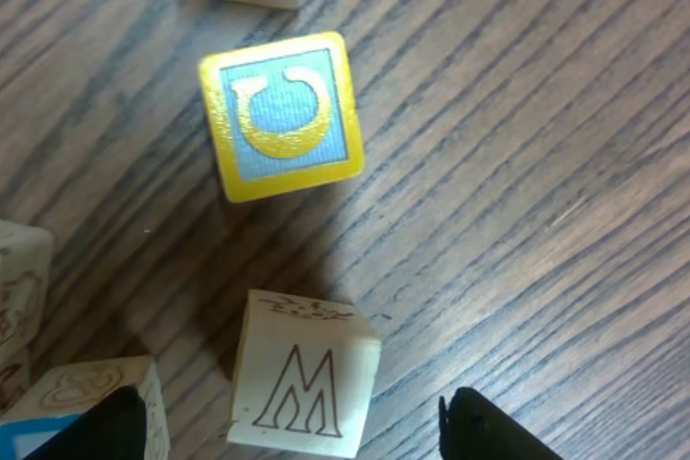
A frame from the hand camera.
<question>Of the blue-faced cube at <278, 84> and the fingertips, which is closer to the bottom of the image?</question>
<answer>the fingertips</answer>
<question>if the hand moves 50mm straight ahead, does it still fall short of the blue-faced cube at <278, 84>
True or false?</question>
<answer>false</answer>
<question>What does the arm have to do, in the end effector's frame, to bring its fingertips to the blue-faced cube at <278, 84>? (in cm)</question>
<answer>left 0.1cm / up 5.8cm / forward 2.9cm</answer>
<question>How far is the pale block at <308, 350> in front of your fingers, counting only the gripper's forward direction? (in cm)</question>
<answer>1.4cm</answer>
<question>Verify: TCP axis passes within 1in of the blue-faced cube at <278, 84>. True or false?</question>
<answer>false</answer>
